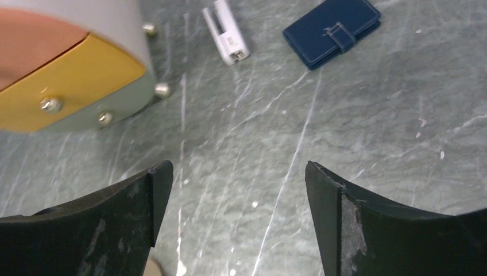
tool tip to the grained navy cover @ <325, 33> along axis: 22.9 centimeters
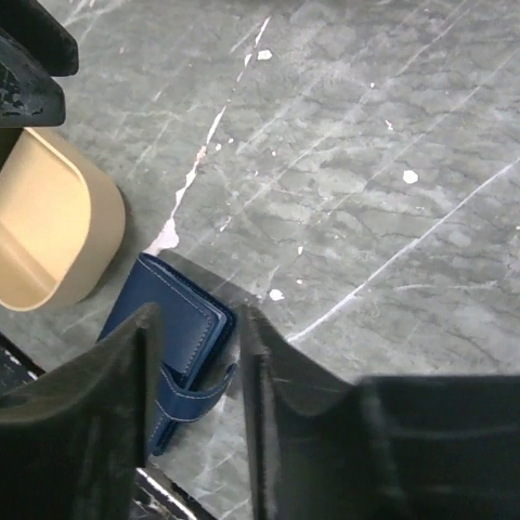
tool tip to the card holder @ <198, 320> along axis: 6.0 centimeters
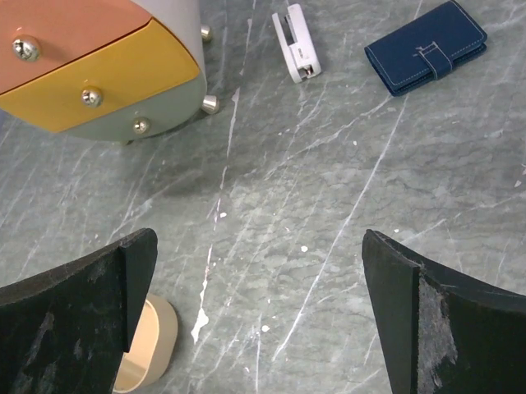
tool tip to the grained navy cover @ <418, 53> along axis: 27.9 centimeters
